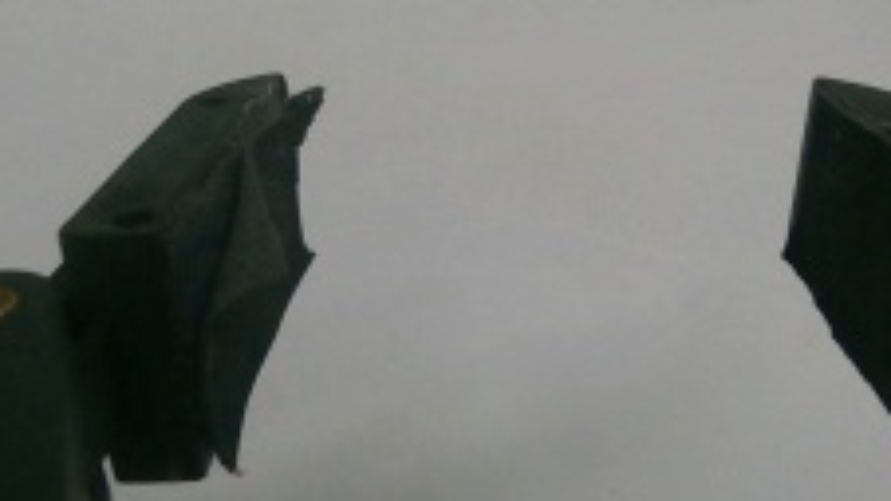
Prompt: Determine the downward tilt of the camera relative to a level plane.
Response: 49°

